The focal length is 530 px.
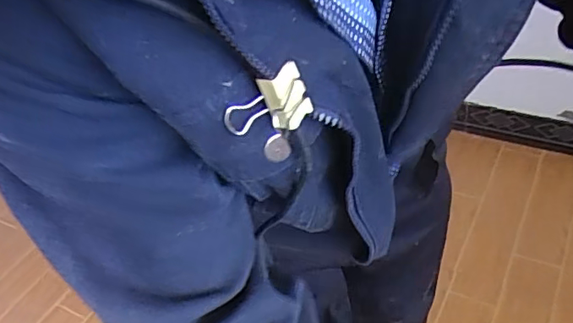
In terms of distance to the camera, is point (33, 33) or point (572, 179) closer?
point (33, 33)

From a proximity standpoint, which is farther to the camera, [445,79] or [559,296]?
[559,296]

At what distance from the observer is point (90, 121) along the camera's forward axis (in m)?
0.244

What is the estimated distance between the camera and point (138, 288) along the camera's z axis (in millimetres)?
311

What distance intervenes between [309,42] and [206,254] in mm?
139

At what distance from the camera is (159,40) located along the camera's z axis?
207 millimetres

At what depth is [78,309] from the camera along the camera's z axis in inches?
55.63

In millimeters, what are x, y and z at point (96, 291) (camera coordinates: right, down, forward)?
(-102, 70, 285)

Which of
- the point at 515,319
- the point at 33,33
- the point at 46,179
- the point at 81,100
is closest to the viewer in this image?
the point at 33,33

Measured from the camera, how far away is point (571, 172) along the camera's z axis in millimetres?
1535

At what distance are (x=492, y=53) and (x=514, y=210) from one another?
1351 millimetres

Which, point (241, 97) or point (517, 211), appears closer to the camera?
point (241, 97)

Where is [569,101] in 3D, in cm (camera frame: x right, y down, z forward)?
(80.5, -17.2, 151.2)

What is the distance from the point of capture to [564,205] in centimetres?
145.5

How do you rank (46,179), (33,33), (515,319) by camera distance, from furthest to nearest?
(515,319)
(46,179)
(33,33)

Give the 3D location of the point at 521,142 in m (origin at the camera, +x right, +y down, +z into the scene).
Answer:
(0.717, -0.058, 1.623)

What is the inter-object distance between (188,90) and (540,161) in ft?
5.221

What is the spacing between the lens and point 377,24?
28.0 cm

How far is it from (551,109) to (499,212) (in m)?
0.347

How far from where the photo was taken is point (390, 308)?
2.581 ft

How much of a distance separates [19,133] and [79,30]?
0.237 ft

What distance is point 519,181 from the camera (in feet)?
5.123
